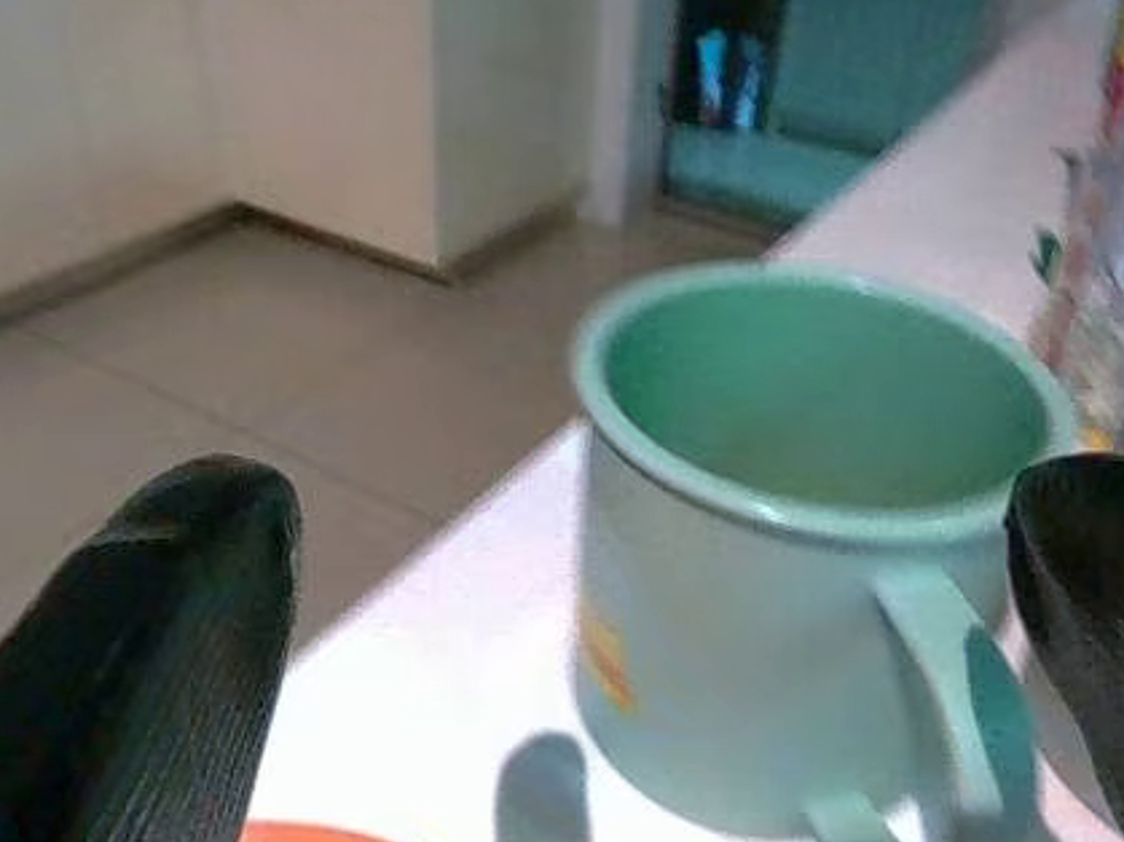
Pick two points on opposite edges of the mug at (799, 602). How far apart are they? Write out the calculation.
True size ≈ 10.4 cm
Opposite edges: (772, 835), (839, 273)
Apparent size = √((839 − 772)² + (835 − 273)²) = 566 px
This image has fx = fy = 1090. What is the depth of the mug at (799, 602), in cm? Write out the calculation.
Distance from the camera = focal length × true size ÷ apparent size = 1090 × 10.4 ÷ 566 = 20.0 cm
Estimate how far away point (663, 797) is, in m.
0.198
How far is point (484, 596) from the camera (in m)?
0.246
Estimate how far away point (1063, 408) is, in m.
0.176
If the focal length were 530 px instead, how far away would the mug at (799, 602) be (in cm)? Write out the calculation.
Distance from the camera = focal length × true size ÷ apparent size = 530 × 10.4 ÷ 566 = 9.7 cm
